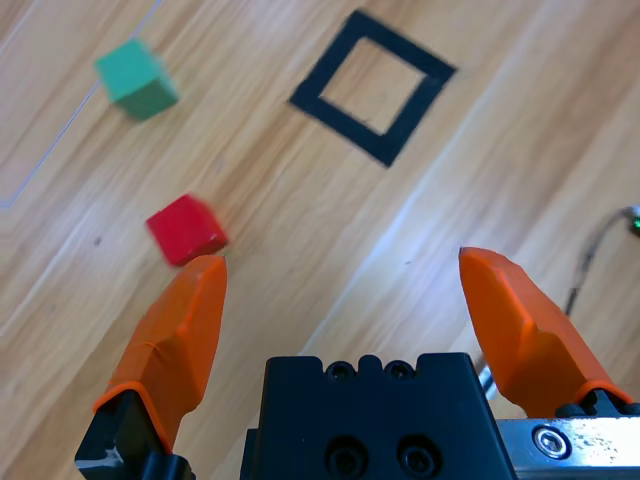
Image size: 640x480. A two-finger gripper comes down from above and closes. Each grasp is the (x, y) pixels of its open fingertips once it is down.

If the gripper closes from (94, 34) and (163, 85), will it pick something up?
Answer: No

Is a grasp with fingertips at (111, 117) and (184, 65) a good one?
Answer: Yes

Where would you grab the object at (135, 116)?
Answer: [[113, 106], [178, 69]]

